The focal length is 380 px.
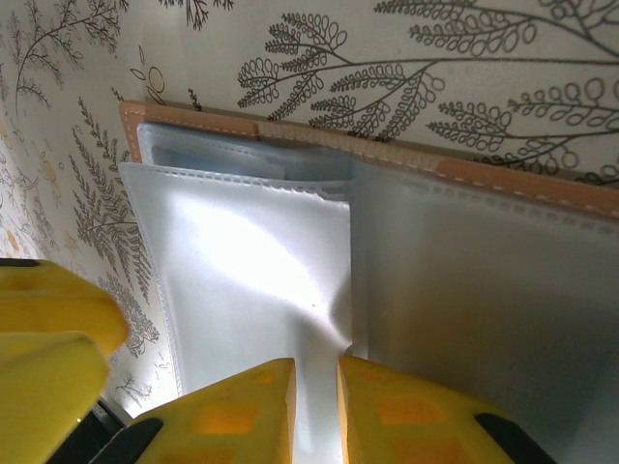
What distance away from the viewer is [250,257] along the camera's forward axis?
95 mm

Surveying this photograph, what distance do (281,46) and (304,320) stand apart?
0.063 m

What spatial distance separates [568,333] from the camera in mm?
62

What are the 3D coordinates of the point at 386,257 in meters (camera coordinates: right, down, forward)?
(0.015, 0.005, 0.076)

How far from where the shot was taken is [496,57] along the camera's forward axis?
0.057 m

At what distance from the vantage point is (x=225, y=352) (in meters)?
0.122

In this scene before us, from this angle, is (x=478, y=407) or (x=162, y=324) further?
(x=162, y=324)

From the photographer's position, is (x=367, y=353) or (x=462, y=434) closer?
(x=462, y=434)

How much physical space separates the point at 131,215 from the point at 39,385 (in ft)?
0.290

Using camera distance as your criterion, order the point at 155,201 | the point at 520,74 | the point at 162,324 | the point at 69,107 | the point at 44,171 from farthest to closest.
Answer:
the point at 44,171
the point at 162,324
the point at 69,107
the point at 155,201
the point at 520,74

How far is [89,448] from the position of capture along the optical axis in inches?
12.86

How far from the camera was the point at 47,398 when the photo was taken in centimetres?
7.9

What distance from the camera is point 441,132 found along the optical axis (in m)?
0.066

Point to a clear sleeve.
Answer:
(242, 280)

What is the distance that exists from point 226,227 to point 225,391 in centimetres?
4.0

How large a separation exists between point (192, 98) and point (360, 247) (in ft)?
0.210

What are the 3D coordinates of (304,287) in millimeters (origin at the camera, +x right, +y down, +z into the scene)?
(-2, 13, 89)

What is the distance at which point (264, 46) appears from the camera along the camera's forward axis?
82mm
